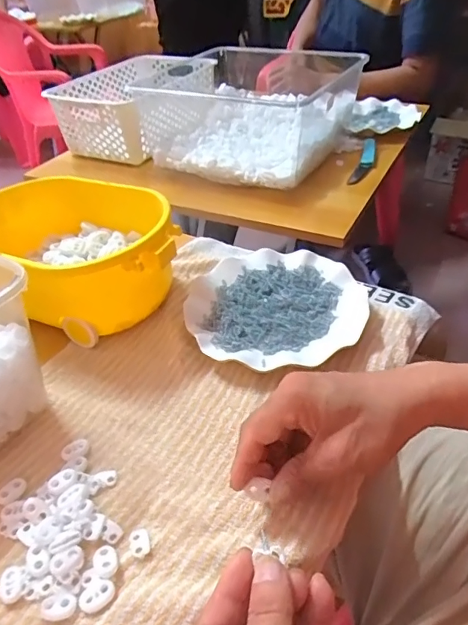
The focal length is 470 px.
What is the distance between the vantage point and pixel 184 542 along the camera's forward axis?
32.6 cm

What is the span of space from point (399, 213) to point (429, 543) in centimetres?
135.2

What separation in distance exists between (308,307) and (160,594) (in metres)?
0.291

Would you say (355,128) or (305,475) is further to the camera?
(355,128)

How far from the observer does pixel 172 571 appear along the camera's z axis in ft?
1.027

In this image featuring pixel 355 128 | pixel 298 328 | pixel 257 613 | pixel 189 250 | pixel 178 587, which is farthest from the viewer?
pixel 355 128

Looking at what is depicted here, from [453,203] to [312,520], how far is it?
1410mm

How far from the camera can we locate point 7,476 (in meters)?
0.377

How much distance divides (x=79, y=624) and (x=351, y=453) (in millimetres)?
198

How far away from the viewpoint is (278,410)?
0.304m

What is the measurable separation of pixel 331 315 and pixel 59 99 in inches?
24.98

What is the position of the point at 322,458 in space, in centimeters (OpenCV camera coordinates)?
(5.6, 9.2, 29.8)

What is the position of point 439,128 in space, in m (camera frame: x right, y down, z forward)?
(0.724, -0.648, 1.659)

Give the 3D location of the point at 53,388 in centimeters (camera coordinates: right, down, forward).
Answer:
(-16.9, 7.1, 44.2)

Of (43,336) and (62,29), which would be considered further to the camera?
(62,29)

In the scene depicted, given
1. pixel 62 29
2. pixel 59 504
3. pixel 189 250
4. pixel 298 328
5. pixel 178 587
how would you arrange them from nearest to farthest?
pixel 178 587 < pixel 59 504 < pixel 298 328 < pixel 189 250 < pixel 62 29

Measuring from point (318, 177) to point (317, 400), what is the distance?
547 millimetres

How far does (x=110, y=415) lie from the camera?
16.17 inches

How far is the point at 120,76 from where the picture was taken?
957 millimetres

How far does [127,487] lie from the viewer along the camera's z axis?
0.359 meters

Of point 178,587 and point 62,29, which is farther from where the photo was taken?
point 62,29

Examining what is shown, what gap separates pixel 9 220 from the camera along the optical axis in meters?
0.555

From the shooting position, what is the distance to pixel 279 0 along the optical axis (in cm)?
154.5
